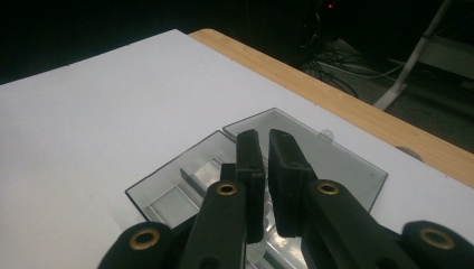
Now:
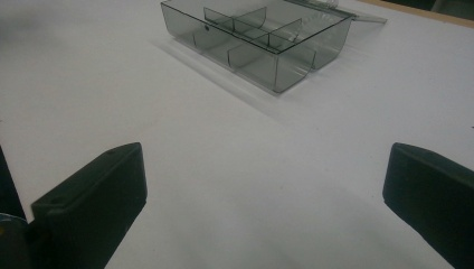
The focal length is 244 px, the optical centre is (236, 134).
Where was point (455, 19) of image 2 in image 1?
[452, 149]
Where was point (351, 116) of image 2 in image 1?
out of view
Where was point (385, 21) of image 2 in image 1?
[384, 172]
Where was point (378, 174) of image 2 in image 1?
out of view
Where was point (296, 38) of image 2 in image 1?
hidden
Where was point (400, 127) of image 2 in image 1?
out of view
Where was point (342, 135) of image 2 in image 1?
out of view
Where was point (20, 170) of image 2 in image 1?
out of view
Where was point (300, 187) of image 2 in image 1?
out of view
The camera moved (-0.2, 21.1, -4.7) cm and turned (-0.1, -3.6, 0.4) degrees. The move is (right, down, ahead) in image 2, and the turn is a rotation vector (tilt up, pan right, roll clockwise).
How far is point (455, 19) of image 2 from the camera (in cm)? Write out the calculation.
Match in image 1: (452, 149)
Lens distortion: small
Without the rotation = (452, 149) rotated by (0.1, 3.6, -0.4) degrees = (481, 148)
Parallax in y = 148 - 19 = 129 px
Pixels from centre = 148 - 134 = 14 px
Depth = (focal length * move down - pixels from centre * move ahead) / parallax = (244 * 21.1 - 14 * (-4.7)) / 129 = (5148.4 - (-65.8)) / 129 = 5214.2 / 129 = 40.4 cm
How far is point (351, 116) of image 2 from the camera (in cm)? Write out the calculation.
Match in image 1: out of view, so can't triangulate
Estimated depth ≈ 20.9 cm
